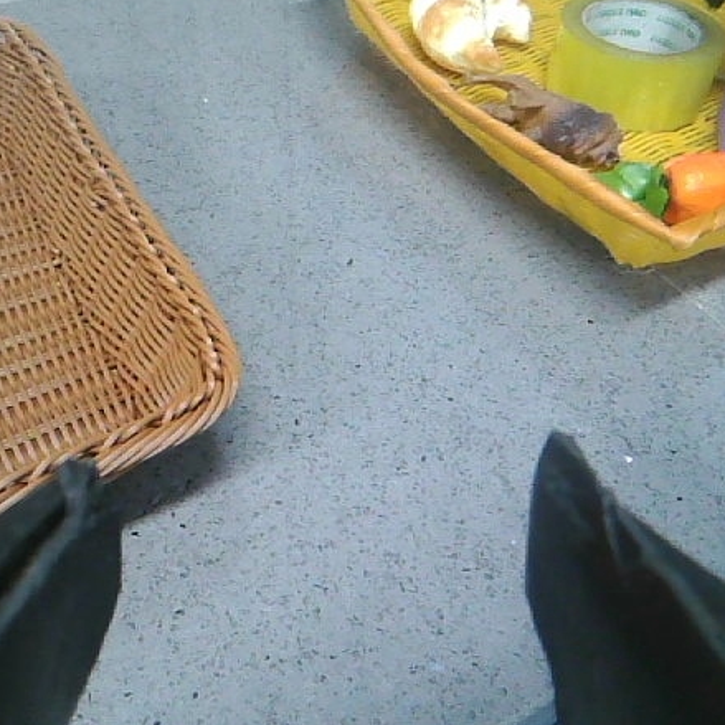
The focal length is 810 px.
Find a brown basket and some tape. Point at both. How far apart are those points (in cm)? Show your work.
Brown basket: pixel (17, 324), depth ≈ 39.7 cm
Tape: pixel (636, 55), depth ≈ 51.8 cm
Offset across the image ≈ 38.7 cm
Depth offset = 51.8 − 39.7 = 12.1 cm
Straight-line distance = √(offset across the image² + depth offset²) = √(38.7² + 12.1²) = 40.5 cm
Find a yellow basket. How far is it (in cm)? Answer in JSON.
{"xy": [636, 240], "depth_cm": 41.0}
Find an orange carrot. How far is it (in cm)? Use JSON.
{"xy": [707, 182], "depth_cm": 44.7}
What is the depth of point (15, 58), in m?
0.47
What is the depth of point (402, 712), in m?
0.30
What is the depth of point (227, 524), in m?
0.35
